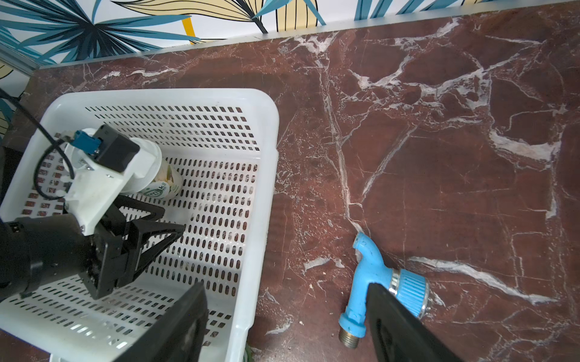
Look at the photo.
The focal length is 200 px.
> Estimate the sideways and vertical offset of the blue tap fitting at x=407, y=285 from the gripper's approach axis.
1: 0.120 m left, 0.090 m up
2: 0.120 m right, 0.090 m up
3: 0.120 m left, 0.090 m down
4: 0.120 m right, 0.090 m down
4
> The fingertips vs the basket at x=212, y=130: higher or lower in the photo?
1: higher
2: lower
2
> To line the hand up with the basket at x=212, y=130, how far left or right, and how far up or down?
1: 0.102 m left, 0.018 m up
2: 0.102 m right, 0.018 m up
1
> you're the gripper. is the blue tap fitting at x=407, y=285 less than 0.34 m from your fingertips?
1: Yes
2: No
1
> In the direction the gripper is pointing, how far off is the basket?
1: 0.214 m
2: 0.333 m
1
